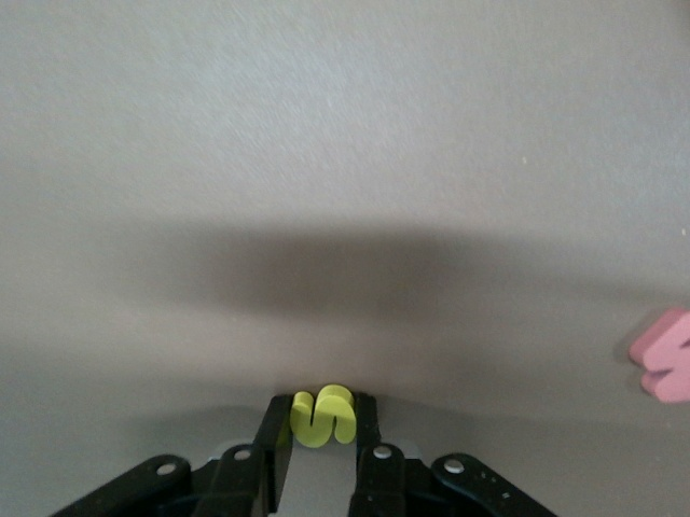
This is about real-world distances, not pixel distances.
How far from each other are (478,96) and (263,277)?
9.5 centimetres

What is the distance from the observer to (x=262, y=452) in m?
0.119

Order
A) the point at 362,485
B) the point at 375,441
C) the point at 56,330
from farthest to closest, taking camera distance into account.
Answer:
the point at 56,330, the point at 375,441, the point at 362,485

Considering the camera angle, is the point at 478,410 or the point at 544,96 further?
the point at 478,410

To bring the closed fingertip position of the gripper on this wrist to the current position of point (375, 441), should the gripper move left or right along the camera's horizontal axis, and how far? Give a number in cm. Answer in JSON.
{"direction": "right", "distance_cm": 1.9}

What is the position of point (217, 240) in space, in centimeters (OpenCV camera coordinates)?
(-4.5, -0.8, 14.5)

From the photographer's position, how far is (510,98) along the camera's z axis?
0.138 m

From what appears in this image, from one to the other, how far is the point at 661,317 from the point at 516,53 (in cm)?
11.0

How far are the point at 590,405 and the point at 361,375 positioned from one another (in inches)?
3.57

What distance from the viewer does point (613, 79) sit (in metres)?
0.137

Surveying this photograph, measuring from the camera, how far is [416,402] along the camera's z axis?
160 millimetres

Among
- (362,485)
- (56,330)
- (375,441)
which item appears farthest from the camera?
(56,330)

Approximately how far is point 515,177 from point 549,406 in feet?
0.295

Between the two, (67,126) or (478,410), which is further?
(478,410)

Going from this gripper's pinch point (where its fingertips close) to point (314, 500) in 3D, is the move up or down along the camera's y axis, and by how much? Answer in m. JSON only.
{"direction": "down", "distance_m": 0.033}

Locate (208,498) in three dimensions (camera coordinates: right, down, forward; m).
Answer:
(-0.031, 0.052, 0.091)

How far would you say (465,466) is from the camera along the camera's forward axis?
0.354 feet

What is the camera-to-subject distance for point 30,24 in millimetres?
130

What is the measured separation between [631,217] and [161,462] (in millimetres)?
169

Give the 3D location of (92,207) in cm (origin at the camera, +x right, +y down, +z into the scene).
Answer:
(-8.7, -1.9, 14.1)

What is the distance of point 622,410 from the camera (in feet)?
0.533

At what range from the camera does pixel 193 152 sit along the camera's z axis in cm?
13.9

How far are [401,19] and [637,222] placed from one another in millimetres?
108

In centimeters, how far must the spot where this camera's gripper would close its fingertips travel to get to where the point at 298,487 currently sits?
2.9

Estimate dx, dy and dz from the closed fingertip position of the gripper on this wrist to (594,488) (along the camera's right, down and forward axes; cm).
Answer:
(11.1, 3.0, 0.5)

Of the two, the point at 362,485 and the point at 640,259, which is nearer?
the point at 362,485

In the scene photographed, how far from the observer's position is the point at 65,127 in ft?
0.446
